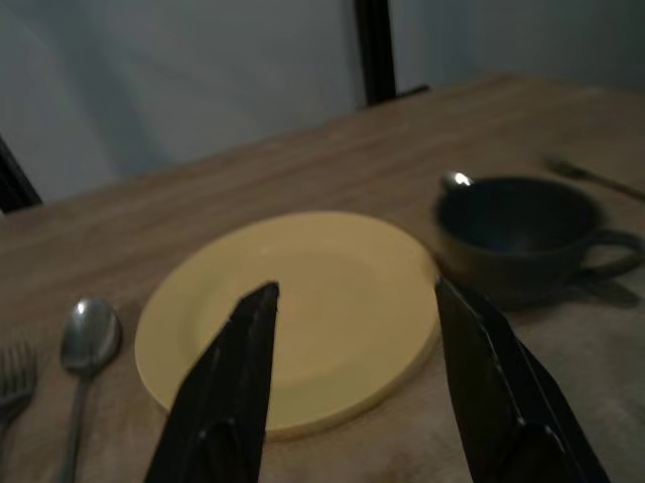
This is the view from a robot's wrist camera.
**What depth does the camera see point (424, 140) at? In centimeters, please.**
53.9

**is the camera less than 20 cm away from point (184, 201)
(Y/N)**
N

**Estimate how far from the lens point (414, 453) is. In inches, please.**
8.2

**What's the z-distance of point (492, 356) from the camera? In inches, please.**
2.9

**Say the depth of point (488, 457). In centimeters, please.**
7.5

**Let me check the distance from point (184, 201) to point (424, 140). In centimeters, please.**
31.5

